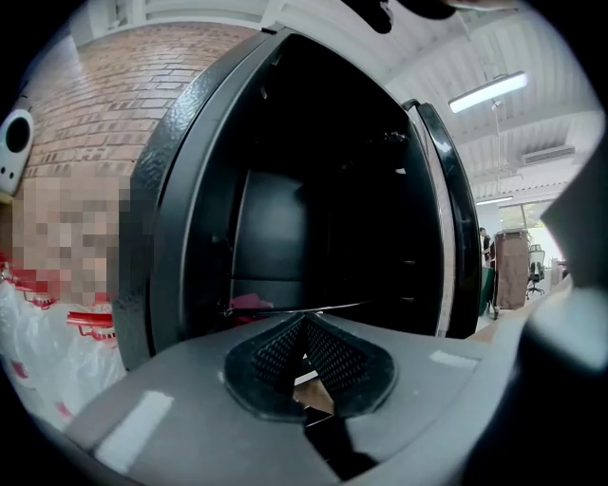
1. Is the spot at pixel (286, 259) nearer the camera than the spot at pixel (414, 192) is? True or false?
False
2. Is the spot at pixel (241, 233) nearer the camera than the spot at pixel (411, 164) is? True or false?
False
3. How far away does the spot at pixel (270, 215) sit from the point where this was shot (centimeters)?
38.4 centimetres
